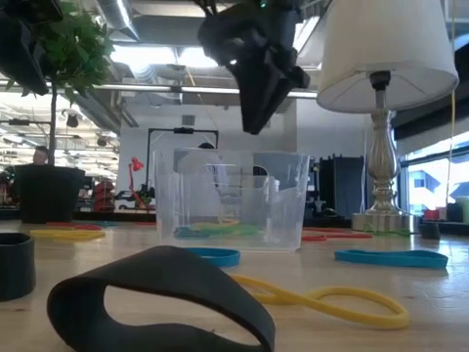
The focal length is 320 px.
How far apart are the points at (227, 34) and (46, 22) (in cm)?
27.8
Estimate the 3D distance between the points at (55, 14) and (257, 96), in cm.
28.1
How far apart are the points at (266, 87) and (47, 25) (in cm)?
31.1
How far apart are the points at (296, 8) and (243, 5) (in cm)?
5.8
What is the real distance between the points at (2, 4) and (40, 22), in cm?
5.5
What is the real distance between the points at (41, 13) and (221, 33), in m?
0.253
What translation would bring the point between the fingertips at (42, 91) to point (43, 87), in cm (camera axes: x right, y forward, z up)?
0.3, -0.4, 0.3
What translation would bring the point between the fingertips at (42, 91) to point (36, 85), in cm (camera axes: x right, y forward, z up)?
-0.4, -0.6, 0.5
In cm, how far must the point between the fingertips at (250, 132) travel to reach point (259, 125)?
1.4
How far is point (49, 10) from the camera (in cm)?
39.6
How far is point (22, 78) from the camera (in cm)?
36.3
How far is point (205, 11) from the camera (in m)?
0.365
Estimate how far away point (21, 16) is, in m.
0.392
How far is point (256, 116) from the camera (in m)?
0.357
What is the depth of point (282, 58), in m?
0.378
